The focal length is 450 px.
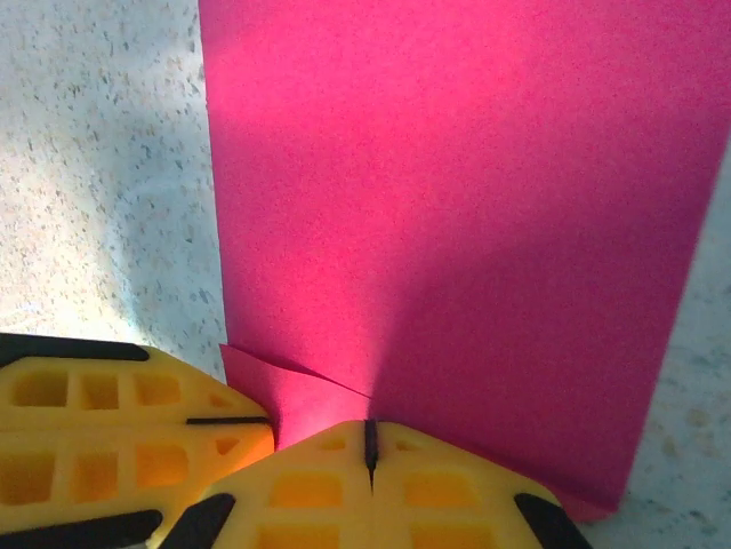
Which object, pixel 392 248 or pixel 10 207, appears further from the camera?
pixel 10 207

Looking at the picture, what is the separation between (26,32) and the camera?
0.549ft

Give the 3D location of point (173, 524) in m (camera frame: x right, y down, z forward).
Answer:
(-0.037, 0.046, 0.083)

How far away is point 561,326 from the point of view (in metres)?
0.06

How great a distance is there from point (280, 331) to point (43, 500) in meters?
0.06

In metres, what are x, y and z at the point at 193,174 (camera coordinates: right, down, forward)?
(-0.045, -0.027, 0.116)

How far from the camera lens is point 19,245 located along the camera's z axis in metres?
0.24

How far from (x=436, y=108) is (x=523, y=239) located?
2.4 cm

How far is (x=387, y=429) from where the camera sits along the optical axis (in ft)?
0.28

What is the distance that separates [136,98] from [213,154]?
0.04 metres

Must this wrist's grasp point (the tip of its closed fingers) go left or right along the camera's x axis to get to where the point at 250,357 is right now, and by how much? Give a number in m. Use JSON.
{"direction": "left", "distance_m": 0.032}

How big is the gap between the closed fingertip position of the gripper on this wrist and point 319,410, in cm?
1.7

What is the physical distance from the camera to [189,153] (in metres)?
0.12

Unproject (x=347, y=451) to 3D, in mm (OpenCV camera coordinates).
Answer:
(-3, 29, 76)

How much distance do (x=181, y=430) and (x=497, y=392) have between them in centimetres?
7.0

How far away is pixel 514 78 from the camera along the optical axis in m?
0.06

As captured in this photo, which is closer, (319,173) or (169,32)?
(319,173)

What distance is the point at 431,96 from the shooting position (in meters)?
0.07

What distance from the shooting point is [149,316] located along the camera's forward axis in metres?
0.15

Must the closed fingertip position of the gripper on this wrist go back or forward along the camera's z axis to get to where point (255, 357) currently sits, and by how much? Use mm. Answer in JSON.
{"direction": "forward", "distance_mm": 23}

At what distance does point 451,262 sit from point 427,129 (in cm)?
2.2

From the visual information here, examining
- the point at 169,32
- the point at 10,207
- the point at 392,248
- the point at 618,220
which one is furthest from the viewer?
the point at 10,207

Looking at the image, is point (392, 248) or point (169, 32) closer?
point (392, 248)

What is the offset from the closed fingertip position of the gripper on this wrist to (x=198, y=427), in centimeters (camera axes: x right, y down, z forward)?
(-4.0, -0.1, 0.9)

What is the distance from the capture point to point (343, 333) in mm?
94

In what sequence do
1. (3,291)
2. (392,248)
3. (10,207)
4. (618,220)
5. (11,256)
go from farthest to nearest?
(3,291) → (11,256) → (10,207) → (392,248) → (618,220)

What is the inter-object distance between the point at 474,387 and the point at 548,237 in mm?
29
